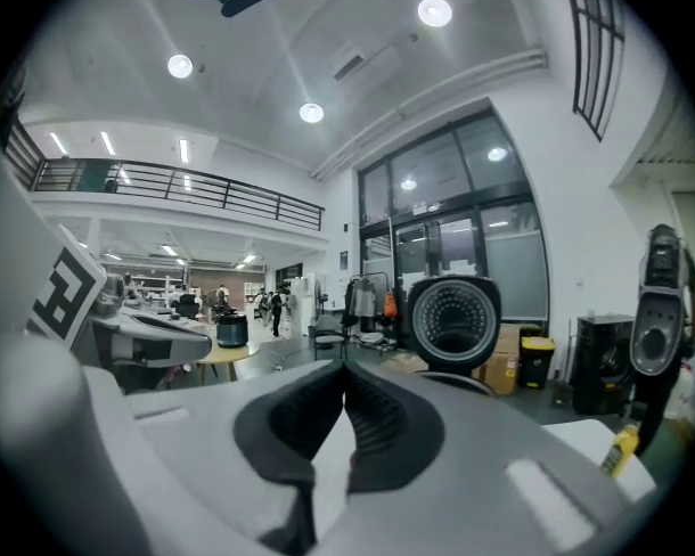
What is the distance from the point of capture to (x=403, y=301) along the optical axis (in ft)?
10.559

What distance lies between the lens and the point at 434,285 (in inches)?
17.74

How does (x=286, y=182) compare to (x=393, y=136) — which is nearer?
(x=393, y=136)

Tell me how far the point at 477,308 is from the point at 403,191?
3571 mm

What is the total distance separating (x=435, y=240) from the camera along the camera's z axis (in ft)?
9.162

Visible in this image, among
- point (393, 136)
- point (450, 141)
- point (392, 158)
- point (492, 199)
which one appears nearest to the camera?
point (492, 199)

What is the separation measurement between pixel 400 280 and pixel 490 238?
5.756 ft

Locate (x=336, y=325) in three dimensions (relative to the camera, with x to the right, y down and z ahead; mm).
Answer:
(-180, 790, 2800)

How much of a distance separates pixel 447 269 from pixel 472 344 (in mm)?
2622

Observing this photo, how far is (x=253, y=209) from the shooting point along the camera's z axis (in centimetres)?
330.9

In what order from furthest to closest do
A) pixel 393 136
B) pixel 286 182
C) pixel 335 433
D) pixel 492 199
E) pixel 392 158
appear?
pixel 286 182 > pixel 392 158 > pixel 393 136 > pixel 492 199 > pixel 335 433

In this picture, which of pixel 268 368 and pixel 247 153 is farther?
pixel 247 153

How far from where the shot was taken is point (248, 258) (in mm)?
5069

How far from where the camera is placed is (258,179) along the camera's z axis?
3581 millimetres

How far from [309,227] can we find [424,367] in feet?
13.629

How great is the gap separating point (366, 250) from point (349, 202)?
4.223ft

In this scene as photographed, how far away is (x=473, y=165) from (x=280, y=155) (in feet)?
14.687

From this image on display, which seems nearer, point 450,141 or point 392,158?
point 450,141

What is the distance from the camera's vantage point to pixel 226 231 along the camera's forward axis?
2.949 meters

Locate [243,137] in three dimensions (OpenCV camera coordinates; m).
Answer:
(-2.480, -3.363, 3.023)

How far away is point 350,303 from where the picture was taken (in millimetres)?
3397

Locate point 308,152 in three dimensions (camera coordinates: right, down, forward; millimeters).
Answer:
(-1044, -3366, 3921)

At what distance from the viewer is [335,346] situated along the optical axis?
3.409m
